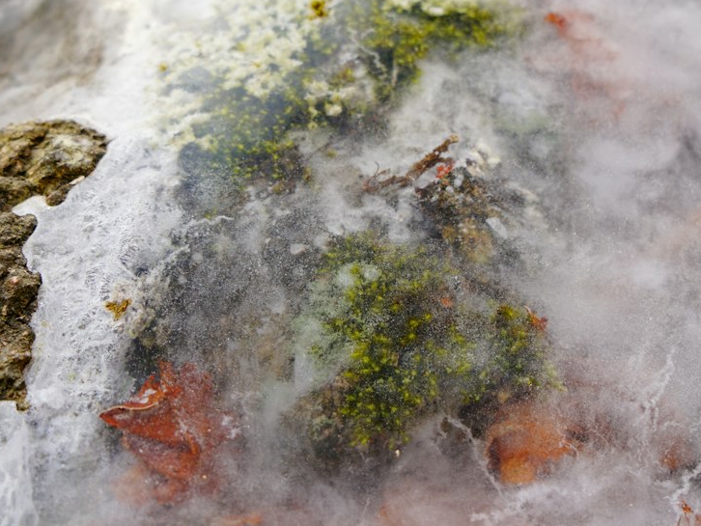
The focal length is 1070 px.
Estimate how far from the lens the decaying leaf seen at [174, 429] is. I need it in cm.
34.6 centimetres from the camera.
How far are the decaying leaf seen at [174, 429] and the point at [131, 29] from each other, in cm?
Around 17.9 centimetres, point to point.
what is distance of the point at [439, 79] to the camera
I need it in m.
Maybe 0.421 metres.
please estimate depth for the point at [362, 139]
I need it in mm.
Roughly 405 millimetres.
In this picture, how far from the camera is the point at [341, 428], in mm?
The point at [341, 428] sits about 350 millimetres away.
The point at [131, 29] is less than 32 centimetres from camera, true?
no
